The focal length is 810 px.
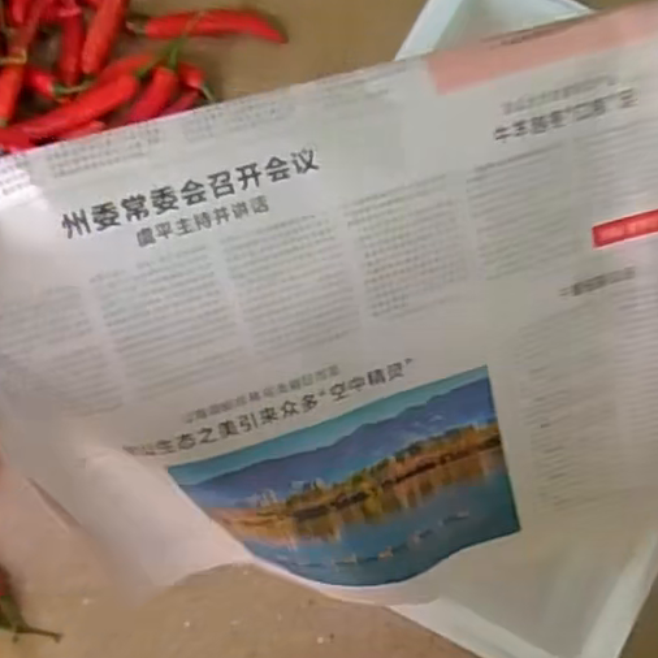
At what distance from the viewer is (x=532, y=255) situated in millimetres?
399

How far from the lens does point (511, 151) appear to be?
1.266 ft

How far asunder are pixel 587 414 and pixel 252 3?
0.455 metres

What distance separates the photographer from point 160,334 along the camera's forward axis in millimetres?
372

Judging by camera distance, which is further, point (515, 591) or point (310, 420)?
point (515, 591)

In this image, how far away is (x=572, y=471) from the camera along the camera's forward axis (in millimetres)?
428

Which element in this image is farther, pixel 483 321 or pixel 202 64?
pixel 202 64

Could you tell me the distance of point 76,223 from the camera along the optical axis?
0.364 m

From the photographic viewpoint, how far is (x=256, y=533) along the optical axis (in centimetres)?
41.2

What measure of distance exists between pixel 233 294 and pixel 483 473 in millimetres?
161

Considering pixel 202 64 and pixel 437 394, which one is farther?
pixel 202 64

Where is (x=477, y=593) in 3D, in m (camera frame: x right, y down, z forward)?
(0.100, 0.177, 0.526)

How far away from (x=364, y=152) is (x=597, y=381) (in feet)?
0.554

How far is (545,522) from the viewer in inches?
20.48

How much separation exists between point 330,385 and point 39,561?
1.168 feet

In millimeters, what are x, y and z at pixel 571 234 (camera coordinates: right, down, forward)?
(122, -47, 403)

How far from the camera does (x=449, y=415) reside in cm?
40.6

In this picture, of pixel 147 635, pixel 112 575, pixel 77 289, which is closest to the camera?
pixel 77 289

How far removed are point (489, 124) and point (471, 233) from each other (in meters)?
0.051

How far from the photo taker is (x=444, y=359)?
396mm

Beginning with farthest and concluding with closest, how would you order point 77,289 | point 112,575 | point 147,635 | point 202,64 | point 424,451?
point 202,64 > point 147,635 > point 112,575 > point 424,451 > point 77,289

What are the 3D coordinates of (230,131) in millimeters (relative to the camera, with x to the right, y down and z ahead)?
(-42, -86, 374)

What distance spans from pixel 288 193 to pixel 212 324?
6.8cm
